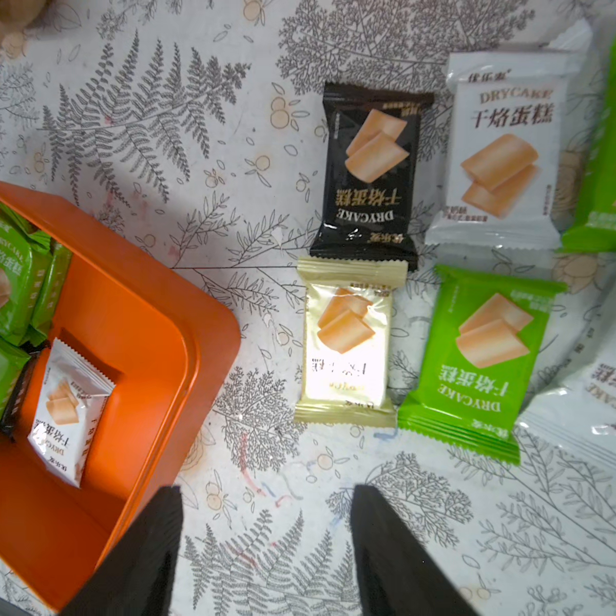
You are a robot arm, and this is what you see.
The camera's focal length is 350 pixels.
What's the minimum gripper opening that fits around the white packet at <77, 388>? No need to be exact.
5 cm.
